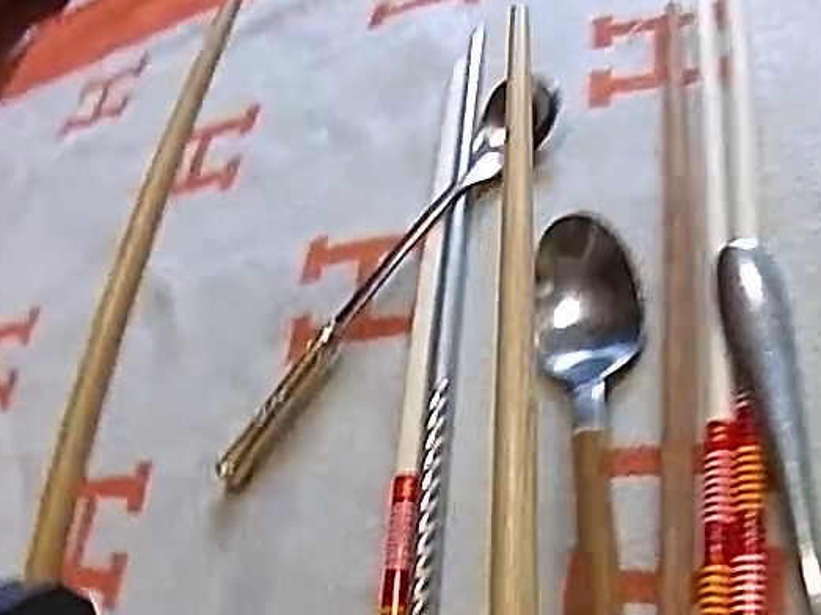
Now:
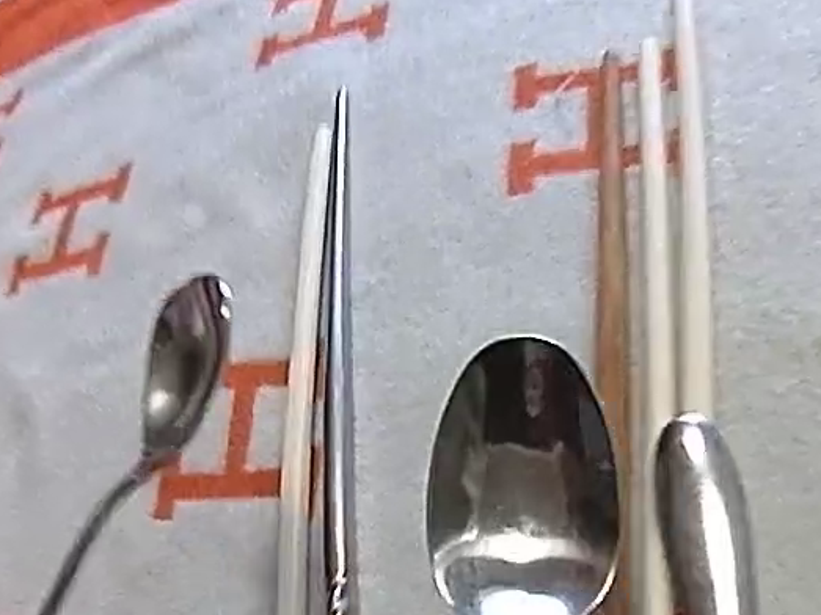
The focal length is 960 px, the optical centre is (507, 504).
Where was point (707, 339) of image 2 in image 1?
[753, 195]
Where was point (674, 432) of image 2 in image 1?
[728, 253]
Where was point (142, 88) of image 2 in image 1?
[264, 48]
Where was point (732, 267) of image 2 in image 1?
[771, 148]
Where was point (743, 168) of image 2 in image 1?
[779, 81]
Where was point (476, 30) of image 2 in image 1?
out of view
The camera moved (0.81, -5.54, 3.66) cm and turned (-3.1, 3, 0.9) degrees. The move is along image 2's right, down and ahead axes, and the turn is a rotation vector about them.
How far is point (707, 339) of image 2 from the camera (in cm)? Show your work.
Same point in image 1: (753, 195)
Lens distortion: too large to triangulate
Estimated depth ≈ 17.9 cm
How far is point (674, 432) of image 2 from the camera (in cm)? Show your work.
Same point in image 1: (728, 253)
Lens distortion: too large to triangulate
Estimated depth ≈ 16.9 cm
